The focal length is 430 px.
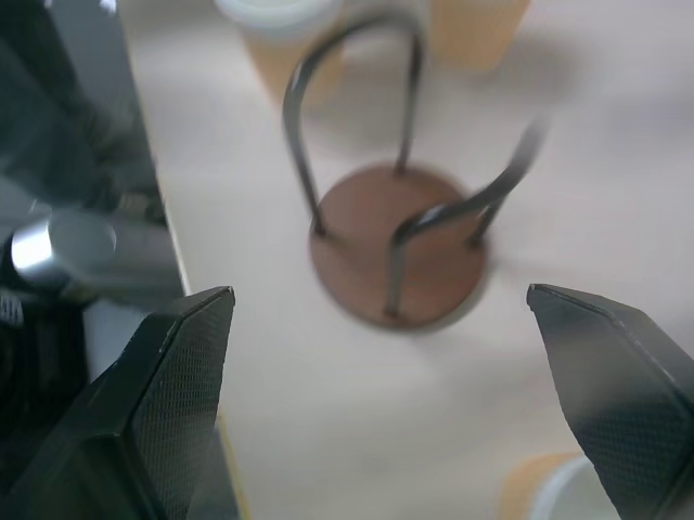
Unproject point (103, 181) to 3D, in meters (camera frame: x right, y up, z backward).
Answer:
(-0.582, 0.192, -1.038)

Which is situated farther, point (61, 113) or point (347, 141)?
point (61, 113)

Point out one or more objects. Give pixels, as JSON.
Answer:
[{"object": "holder", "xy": [396, 243]}]

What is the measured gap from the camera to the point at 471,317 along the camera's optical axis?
0.240m

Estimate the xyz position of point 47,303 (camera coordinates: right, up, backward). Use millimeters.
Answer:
(-273, -41, -393)

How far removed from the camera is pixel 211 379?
8.7 centimetres

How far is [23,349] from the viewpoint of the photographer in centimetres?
34.7

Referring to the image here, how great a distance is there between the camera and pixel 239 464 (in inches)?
9.03

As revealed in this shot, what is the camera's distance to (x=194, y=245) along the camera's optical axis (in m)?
0.272

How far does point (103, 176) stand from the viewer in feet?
3.439

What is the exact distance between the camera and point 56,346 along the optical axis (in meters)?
0.382

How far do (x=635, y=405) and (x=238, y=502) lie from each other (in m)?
0.212

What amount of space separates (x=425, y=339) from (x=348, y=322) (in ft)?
0.146

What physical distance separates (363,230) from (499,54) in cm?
15.6

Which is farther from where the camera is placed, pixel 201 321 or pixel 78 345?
pixel 78 345

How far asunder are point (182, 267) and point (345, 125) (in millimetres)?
142

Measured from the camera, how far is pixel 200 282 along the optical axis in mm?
263

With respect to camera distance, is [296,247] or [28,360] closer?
[296,247]
